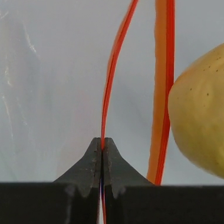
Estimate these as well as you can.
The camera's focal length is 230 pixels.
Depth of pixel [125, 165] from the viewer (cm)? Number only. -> 10.0
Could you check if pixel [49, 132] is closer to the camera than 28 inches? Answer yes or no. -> yes
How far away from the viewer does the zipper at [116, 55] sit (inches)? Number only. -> 15.6
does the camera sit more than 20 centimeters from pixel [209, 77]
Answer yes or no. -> no
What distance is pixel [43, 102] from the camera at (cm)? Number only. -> 37.3
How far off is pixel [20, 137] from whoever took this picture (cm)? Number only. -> 36.2
